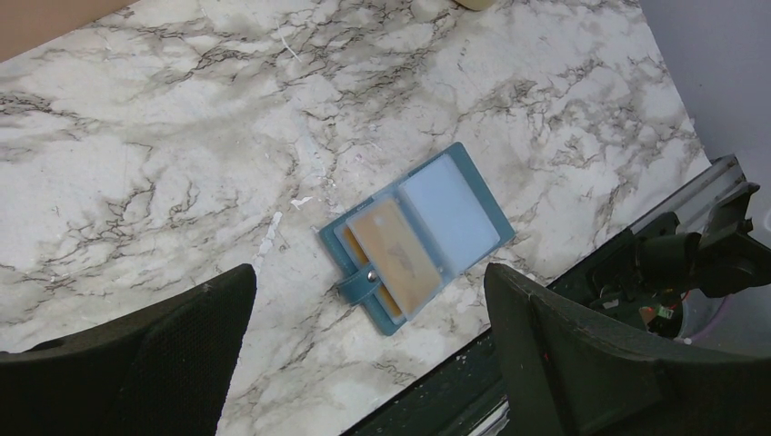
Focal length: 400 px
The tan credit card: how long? 9.2 cm
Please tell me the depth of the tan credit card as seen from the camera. 32.0 cm
